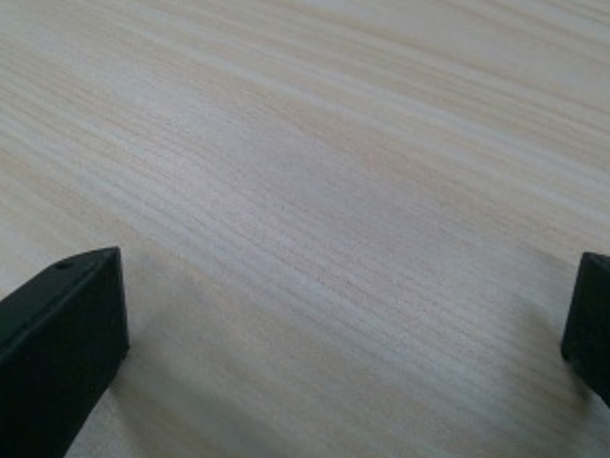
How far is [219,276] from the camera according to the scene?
0.105 m

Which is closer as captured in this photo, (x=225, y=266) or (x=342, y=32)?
(x=225, y=266)

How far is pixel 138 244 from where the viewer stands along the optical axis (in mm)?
109

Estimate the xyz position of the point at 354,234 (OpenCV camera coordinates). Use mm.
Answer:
(12, 1, 110)

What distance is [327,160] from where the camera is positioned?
0.395ft

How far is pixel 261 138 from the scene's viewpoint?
0.405 feet

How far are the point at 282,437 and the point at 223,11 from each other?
126mm

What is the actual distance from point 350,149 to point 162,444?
0.082 m

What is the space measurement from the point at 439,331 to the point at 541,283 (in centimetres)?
2.7

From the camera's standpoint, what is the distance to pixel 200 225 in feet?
0.366

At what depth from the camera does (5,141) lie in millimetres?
123

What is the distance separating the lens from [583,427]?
0.300 ft

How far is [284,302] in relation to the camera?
0.103 meters

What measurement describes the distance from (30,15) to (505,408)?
17.4 centimetres

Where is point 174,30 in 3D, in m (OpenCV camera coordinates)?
(-0.041, -0.062, 0.143)

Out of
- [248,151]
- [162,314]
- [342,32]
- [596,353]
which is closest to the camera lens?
[596,353]

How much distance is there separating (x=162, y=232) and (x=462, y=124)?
0.276 feet

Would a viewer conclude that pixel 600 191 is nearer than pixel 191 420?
No

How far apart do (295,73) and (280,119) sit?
1.8 centimetres

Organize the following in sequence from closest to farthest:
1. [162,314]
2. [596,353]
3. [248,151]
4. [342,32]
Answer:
[596,353] → [162,314] → [248,151] → [342,32]

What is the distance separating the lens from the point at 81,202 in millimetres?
114

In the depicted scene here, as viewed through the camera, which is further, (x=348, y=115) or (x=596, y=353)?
(x=348, y=115)

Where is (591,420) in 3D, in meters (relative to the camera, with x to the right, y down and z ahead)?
(0.057, 0.038, 0.092)
